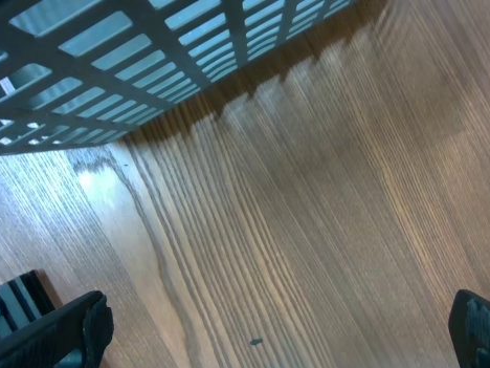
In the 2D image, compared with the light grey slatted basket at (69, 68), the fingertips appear lower.
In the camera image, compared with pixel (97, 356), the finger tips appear higher.
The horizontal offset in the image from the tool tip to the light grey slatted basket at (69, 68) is 8.6 centimeters to the left.
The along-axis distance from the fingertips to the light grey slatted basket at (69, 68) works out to 7.4 centimeters.
